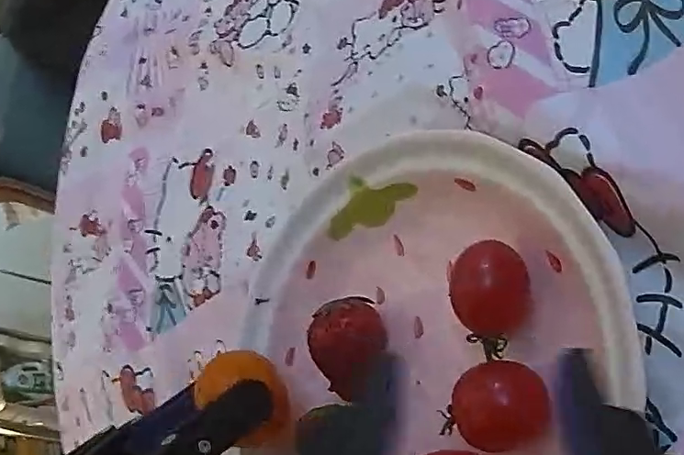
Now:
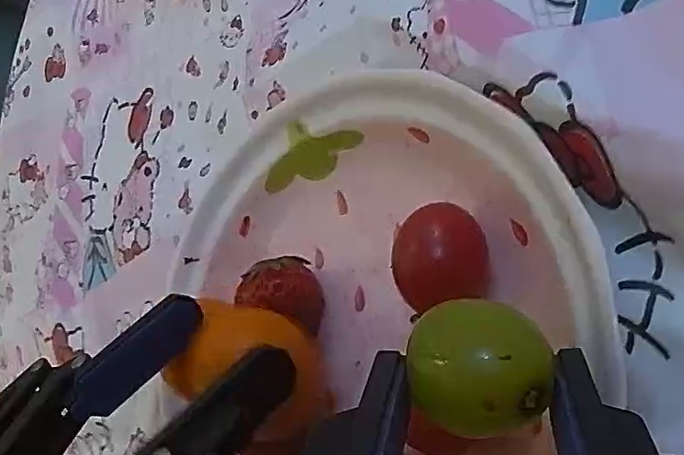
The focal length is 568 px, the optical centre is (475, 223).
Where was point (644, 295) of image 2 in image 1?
[657, 306]
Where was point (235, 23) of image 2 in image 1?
[290, 89]
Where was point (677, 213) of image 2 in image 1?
[680, 236]
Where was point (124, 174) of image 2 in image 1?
[190, 227]
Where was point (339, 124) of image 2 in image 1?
[394, 178]
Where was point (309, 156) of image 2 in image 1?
[368, 206]
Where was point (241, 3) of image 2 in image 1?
[293, 71]
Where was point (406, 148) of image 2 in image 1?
[455, 196]
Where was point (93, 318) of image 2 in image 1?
[163, 359]
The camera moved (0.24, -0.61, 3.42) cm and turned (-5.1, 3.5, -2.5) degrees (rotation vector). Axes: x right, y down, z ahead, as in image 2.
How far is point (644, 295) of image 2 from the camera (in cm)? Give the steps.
Same point in image 1: (657, 306)
Lens distortion: too large to triangulate
Estimated depth ~ 14.2 cm
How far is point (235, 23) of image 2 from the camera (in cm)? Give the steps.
Same point in image 1: (290, 89)
Lens distortion: too large to triangulate
Estimated depth ~ 26.3 cm
